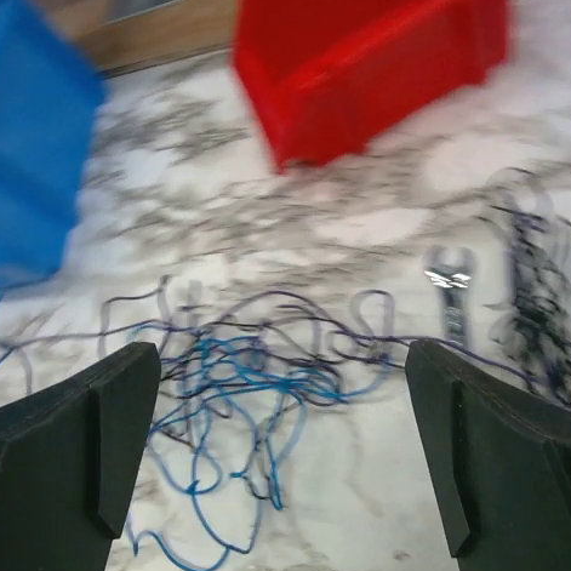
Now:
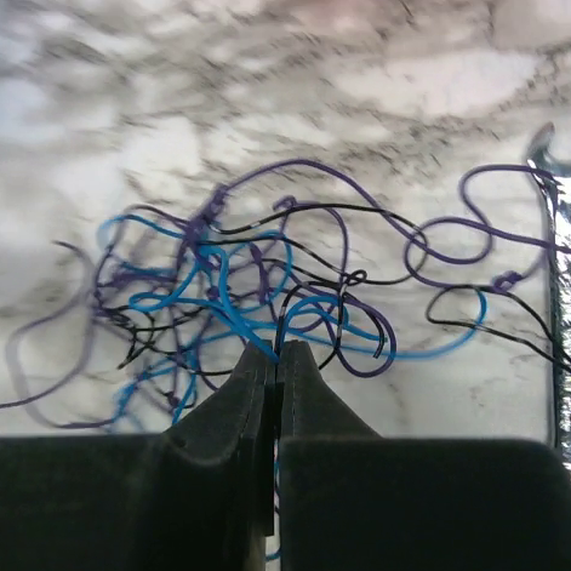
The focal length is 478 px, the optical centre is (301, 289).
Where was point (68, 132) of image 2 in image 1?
[148, 267]
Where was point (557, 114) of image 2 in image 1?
[444, 240]
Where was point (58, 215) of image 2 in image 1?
[134, 318]
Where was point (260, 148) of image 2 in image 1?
[267, 270]
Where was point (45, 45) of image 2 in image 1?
[142, 218]
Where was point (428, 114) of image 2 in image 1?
[368, 245]
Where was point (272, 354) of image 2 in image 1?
on the gripper
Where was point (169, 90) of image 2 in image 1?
[213, 239]
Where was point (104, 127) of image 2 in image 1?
[171, 263]
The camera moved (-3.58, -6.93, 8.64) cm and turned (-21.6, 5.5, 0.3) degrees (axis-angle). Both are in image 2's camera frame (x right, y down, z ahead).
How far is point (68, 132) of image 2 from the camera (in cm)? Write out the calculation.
Match in image 1: (148, 267)
Lens distortion: small
With the camera's turn undone = (148, 267) rotated by (21.6, -5.5, -0.3) degrees = (77, 70)
Disparity in y = 70 - 132 = -62 px
Pixels from centre = 70 - 289 = -219 px
Depth = (focal length * move down - pixels from centre * move ahead) / disparity = (478 * (-6.93) - (-219) * 8.64) / (-62) = (-3312.54 - (-1892.16)) / (-62) = -1420.38 / (-62) = 22.9 cm
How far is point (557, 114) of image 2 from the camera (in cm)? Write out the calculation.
Match in image 1: (444, 240)
Lens distortion: small
With the camera's turn undone = (444, 240) rotated by (21.6, -5.5, -0.3) degrees = (408, 44)
Disparity in x = 408 - 557 = -149 px
Pixels from centre = 408 - 301 = 107 px
Depth = (focal length * move right - pixels from centre * move ahead) / disparity = (478 * (-3.58) - 107 * 8.64) / (-149) = (-1711.24 - 924.48) / (-149) = -2635.72 / (-149) = 17.7 cm
